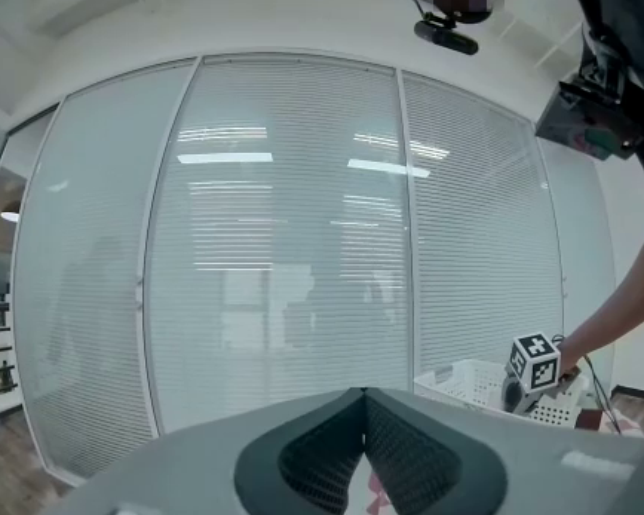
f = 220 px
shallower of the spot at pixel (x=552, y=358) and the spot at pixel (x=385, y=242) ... The spot at pixel (x=552, y=358).
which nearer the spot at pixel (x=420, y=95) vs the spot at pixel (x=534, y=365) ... The spot at pixel (x=534, y=365).
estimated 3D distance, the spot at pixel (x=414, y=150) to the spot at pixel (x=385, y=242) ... 20.2 inches.
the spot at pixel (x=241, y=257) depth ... 34.3 inches.
